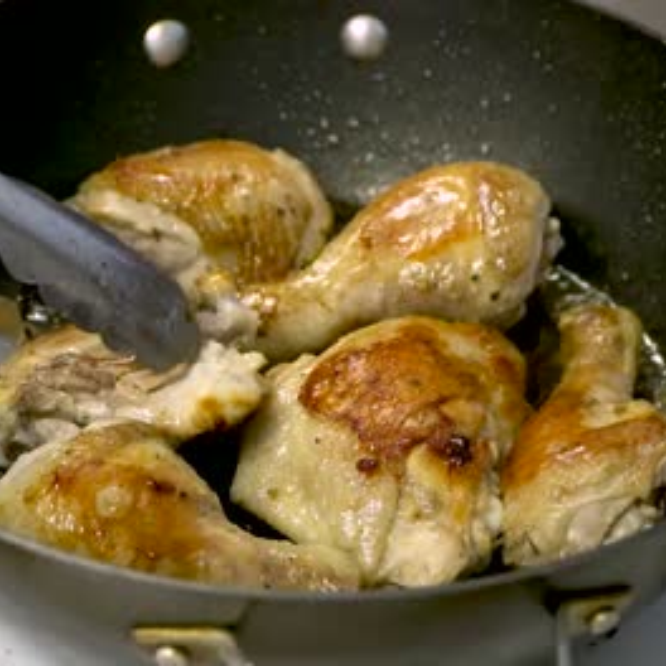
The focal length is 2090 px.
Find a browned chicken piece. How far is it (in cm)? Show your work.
Pixel: (147, 515)
Endpoints: (8, 470), (356, 584)
Apparent size = sqrt((356 - 8)**2 + (584 - 470)**2) = 366 px
Physical size ~ 10.5 cm
Distance from the camera = focal length * physical size / apparent size = 2090 * 10.5 / 366 = 60.0 cm
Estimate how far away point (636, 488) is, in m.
0.619
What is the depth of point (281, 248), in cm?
73.0
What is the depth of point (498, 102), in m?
0.770
